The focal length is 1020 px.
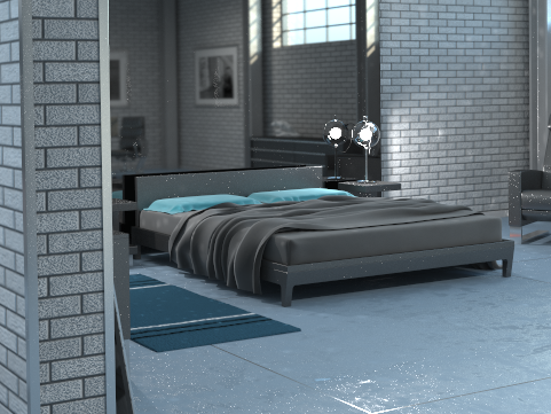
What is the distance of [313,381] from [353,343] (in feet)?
2.47

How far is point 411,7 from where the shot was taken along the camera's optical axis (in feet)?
32.5

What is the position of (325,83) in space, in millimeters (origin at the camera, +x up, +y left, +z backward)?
(1126, -457, -9257)

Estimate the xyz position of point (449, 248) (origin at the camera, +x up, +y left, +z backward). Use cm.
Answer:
(-27, -116, -703)

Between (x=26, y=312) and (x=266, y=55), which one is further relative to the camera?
(x=266, y=55)

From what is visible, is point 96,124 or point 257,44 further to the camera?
point 257,44

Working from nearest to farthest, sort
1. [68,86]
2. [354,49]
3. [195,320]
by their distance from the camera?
1. [68,86]
2. [195,320]
3. [354,49]

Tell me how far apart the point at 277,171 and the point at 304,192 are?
0.42 m

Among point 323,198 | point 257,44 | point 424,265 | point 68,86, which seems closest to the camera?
point 68,86

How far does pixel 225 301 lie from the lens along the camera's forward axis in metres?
6.57

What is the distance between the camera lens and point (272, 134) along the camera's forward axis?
354 inches

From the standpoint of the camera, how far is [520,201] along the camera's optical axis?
29.1 feet

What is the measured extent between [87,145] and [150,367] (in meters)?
1.86

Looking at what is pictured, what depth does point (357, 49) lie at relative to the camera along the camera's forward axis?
943 cm

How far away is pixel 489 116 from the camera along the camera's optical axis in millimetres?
10590

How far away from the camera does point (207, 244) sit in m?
7.07

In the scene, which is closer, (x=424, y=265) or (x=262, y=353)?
(x=262, y=353)

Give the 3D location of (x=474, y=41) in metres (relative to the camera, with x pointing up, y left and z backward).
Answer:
(1.67, -2.01, -10.40)

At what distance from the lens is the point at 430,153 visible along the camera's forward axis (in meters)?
10.2

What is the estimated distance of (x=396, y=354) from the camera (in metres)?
5.26

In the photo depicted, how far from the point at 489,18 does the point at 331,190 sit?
9.95ft

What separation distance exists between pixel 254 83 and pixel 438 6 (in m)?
2.35

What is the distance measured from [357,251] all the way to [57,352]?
348 cm
